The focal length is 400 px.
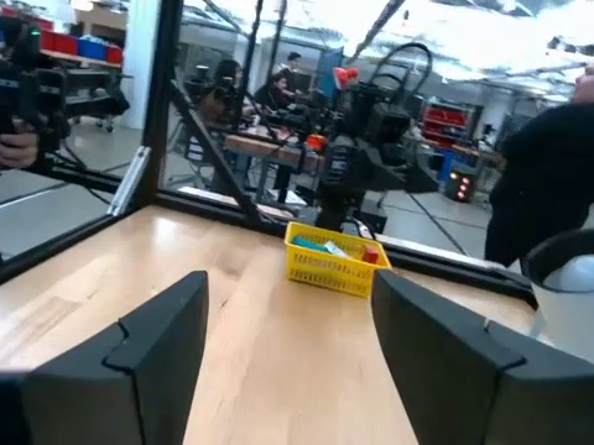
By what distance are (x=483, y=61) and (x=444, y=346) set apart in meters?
5.228

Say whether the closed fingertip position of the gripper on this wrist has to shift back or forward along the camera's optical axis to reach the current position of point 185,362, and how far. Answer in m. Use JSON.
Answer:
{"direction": "back", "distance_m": 0.029}

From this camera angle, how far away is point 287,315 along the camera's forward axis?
0.496 meters

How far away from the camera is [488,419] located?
0.212ft

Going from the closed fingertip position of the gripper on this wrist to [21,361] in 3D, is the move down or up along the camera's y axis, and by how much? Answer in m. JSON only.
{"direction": "down", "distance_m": 0.098}

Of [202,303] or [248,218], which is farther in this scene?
[248,218]

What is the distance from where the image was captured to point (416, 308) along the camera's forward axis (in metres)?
0.085

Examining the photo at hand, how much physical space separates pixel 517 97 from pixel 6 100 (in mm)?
5183

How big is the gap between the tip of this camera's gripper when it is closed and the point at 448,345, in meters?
0.045

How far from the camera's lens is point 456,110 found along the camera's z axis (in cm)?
473.7

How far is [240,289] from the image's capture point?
1.731 feet

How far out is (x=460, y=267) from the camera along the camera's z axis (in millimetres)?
789

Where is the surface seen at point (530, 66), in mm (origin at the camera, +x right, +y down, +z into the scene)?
(2496, -1688, 4569)

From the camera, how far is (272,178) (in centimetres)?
299.1

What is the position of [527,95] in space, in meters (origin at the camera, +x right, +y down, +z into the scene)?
(2.521, -1.396, 4.666)

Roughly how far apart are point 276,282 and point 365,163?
0.206 m

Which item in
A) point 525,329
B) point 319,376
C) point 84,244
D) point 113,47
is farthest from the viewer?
point 113,47

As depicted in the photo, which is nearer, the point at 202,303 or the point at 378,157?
the point at 202,303

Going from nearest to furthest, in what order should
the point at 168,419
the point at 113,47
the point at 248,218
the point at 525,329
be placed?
1. the point at 168,419
2. the point at 525,329
3. the point at 248,218
4. the point at 113,47

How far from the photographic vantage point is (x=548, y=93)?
4646 millimetres

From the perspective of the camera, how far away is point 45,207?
97.82 inches

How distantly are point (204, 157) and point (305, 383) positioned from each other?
481 millimetres

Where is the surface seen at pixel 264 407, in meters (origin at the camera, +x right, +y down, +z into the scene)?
(-0.029, 0.157, 0.340)

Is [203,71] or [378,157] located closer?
[378,157]

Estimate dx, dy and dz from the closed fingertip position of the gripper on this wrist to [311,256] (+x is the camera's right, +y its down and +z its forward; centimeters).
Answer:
(1.9, 3.0, 46.2)

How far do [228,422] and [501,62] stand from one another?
5.170 metres

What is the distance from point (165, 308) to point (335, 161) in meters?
0.516
